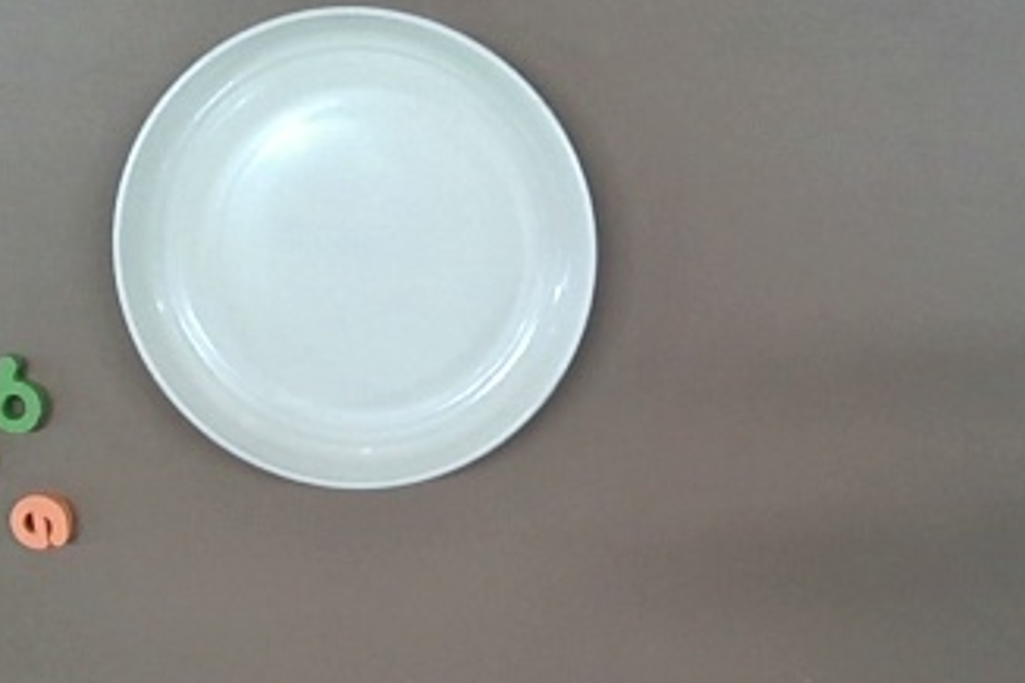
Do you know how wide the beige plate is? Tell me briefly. The beige plate is roughly 7.8 inches across.
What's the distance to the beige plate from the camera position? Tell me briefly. The depth of the beige plate is 20.4 inches.
